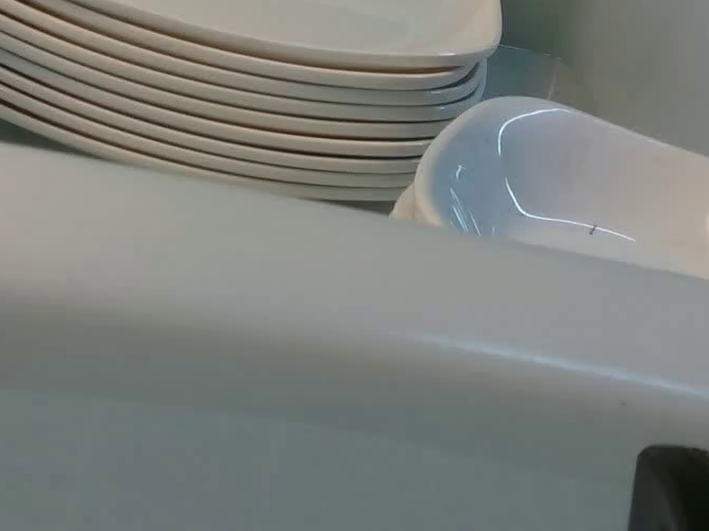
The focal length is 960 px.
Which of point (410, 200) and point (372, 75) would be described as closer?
point (410, 200)

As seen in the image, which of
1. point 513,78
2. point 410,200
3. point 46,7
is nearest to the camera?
point 410,200

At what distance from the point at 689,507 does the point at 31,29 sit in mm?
319

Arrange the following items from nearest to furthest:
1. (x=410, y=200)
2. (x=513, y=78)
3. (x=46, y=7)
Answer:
1. (x=410, y=200)
2. (x=46, y=7)
3. (x=513, y=78)

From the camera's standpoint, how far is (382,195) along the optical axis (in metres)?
0.390

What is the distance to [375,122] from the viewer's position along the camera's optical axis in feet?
1.213

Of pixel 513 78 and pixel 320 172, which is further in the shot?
pixel 513 78

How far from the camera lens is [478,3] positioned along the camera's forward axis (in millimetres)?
424

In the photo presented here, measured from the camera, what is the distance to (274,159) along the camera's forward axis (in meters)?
0.377

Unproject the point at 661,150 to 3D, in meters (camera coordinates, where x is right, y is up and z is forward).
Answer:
(0.096, 0.036, 0.303)

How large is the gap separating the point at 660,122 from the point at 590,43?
135 mm

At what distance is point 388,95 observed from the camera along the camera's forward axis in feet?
1.186

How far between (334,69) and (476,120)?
8.6 cm

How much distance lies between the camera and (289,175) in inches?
15.02

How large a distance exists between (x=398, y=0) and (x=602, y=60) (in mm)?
174

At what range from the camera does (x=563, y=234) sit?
11.60 inches

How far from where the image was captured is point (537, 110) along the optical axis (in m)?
0.298

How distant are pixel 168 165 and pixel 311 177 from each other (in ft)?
0.188

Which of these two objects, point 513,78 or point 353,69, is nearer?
point 353,69

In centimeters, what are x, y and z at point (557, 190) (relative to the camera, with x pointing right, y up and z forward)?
(6.3, 2.3, 30.0)

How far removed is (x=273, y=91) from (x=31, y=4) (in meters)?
0.094

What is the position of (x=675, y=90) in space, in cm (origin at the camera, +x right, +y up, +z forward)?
(15.5, 8.4, 46.8)

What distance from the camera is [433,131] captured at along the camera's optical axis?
37.8 centimetres
